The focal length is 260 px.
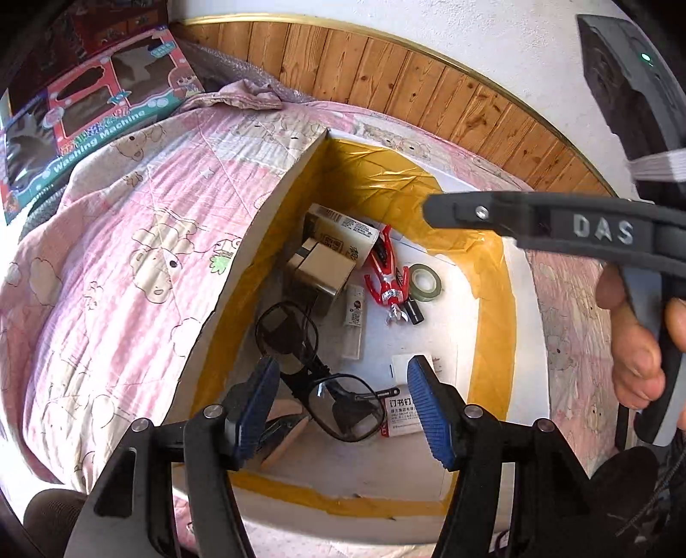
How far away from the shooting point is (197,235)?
0.269 metres

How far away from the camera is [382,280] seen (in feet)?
0.913

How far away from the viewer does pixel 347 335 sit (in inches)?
9.99

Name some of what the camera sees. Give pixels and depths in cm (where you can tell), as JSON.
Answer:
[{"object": "toy washing-machine carton", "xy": [86, 120]}, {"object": "cream barcoded packet", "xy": [343, 232], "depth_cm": 25.6}, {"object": "tape roll", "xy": [425, 277], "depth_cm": 31.7}, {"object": "pink bear-print quilt", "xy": [129, 258], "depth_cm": 22.9}, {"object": "brown box", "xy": [322, 275], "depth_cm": 22.2}]

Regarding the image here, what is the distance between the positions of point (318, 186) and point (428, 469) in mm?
324

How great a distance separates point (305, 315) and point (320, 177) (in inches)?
6.05

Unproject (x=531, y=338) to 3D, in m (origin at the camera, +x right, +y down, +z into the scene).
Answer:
(0.151, 0.039, 0.170)

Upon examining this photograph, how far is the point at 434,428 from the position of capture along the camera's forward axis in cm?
7.6

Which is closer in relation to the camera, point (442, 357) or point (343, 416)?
point (343, 416)

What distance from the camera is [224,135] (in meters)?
0.383

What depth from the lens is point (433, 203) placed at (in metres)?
0.126

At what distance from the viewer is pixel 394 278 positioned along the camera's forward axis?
280 mm

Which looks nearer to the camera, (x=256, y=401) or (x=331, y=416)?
(x=256, y=401)

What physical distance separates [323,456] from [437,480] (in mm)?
117

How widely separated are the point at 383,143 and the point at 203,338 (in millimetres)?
516

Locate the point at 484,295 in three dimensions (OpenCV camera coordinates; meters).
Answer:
(0.159, 0.005, 0.267)

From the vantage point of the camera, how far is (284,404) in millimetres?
192

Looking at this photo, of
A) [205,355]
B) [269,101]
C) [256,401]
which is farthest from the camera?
[269,101]
